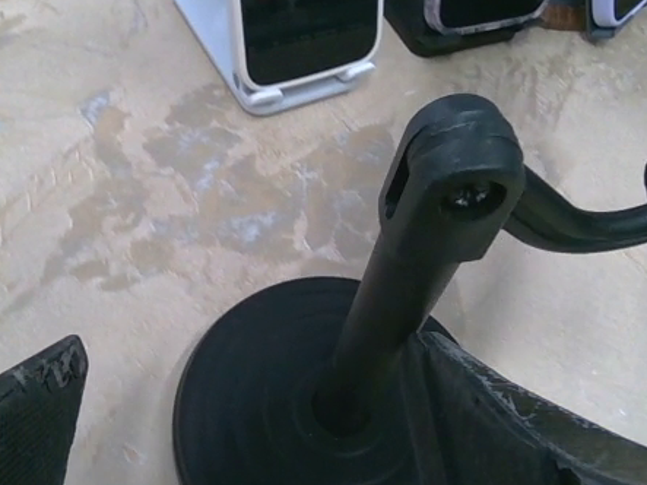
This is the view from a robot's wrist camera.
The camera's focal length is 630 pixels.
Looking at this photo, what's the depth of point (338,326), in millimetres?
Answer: roughly 234 millimetres
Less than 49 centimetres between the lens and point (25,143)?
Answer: yes
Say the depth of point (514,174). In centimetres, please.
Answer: roughly 10.1 centimetres
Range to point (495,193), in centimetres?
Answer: roughly 10.6 centimetres
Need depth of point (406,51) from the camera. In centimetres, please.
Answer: roughly 35.1 centimetres
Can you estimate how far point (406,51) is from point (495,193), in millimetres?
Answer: roughly 264 millimetres
